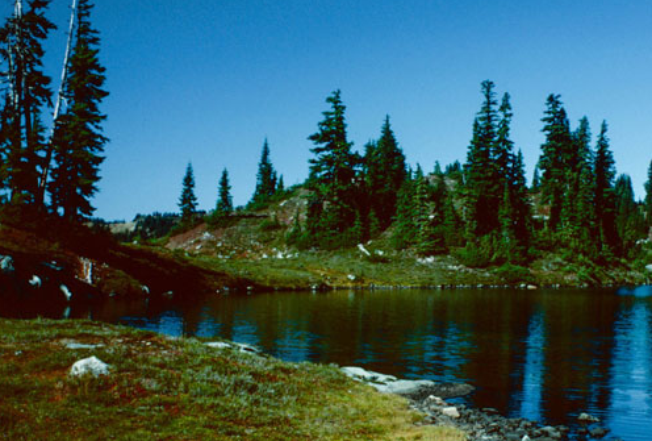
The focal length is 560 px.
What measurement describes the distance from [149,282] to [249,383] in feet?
178

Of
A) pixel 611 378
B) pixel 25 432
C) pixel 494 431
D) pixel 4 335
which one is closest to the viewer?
pixel 25 432

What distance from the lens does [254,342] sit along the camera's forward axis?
41.5 metres

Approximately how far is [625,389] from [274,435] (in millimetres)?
19478

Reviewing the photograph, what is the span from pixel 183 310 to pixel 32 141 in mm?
22799

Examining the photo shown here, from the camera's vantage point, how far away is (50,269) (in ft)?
185

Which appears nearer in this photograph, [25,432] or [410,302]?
[25,432]

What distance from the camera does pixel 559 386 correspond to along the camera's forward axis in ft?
90.4

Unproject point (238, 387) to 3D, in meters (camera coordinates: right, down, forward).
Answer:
(-3.09, 6.15, 21.03)

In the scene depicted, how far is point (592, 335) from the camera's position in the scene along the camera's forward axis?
44.3 m

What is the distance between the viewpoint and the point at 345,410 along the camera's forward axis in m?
21.0

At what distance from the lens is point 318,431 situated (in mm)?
18046

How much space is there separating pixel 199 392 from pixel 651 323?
1923 inches

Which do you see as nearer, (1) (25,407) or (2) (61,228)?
(1) (25,407)

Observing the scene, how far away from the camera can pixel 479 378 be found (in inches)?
1185

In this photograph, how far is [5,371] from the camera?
751 inches

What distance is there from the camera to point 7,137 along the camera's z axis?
61555mm

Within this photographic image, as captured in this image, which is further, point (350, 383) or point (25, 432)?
point (350, 383)

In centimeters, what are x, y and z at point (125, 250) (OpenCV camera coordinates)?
(-2572, 425, 7880)

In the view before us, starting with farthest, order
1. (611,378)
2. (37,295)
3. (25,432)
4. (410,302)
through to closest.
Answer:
(410,302) → (37,295) → (611,378) → (25,432)

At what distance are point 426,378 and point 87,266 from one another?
4455 centimetres

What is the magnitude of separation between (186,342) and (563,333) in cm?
3213

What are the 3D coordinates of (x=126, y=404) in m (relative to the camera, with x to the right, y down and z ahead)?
(-5.83, 5.55, 17.64)
